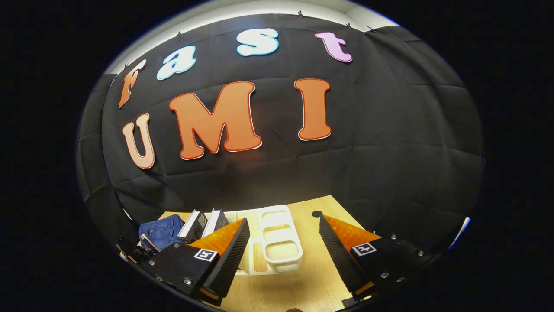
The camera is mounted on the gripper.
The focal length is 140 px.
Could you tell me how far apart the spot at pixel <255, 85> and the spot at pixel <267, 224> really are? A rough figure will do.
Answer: About 57 cm
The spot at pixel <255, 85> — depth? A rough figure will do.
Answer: About 48 cm
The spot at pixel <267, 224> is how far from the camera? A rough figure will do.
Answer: About 38 cm
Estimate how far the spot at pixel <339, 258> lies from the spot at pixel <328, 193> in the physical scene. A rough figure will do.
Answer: About 75 cm
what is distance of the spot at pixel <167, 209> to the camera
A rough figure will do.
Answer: About 63 cm
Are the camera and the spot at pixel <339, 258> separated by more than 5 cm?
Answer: Yes
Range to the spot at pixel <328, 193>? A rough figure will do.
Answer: About 76 cm
